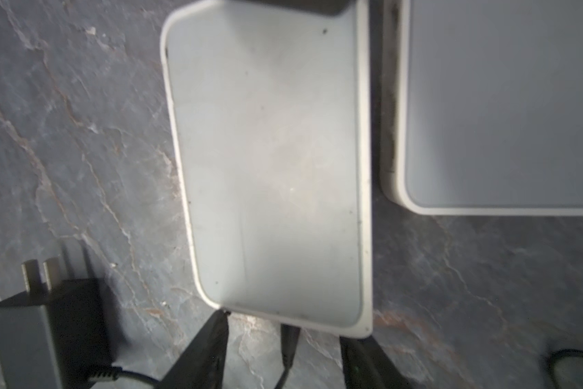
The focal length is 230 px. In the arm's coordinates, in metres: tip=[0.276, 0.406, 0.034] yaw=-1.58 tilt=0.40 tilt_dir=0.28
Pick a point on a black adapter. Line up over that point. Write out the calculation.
Black adapter: pixel (46, 335)
Going straight down, the gripper lands at: (284, 295)
Gap right in the picture ≈ -0.108 m
Gap up in the picture ≈ -0.012 m
Picture right, in the arm's axes = (cos(yaw), sin(yaw)) = (cos(-1.58), sin(-1.58)) = (-0.009, -1.000)
Picture up, in the arm's axes = (-sin(yaw), cos(yaw)) = (1.000, -0.009)
Move = gap right × picture right + gap up × picture up = -0.108 × (-0.009, -1.000) + (-0.012) × (1.000, -0.009) = (-0.011, 0.108) m
New position = tip + move = (0.276, 0.406) + (-0.011, 0.108) = (0.265, 0.514) m
Length of the move = √((-0.011)² + 0.108²) = 0.109 m
Lined up before moving (within 0.02 m)? 0.109 ≥ 0.02, so no
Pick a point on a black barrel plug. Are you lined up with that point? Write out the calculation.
Black barrel plug: pixel (290, 340)
Going straight down, the gripper lands at: (284, 295)
Gap right in the picture ≈ 0.003 m
Gap up in the picture ≈ -0.018 m
Picture right, in the arm's axes = (cos(yaw), sin(yaw)) = (cos(-1.58), sin(-1.58)) = (-0.009, -1.000)
Picture up, in the arm's axes = (-sin(yaw), cos(yaw)) = (1.000, -0.009)
Move = gap right × picture right + gap up × picture up = 0.003 × (-0.009, -1.000) + (-0.018) × (1.000, -0.009) = (-0.018, -0.003) m
New position = tip + move = (0.276, 0.406) + (-0.018, -0.003) = (0.258, 0.403) m
Length of the move = √((-0.018)² + (-0.003)²) = 0.018 m
Lined up (within 0.02 m)? 0.018 < 0.02, so yes
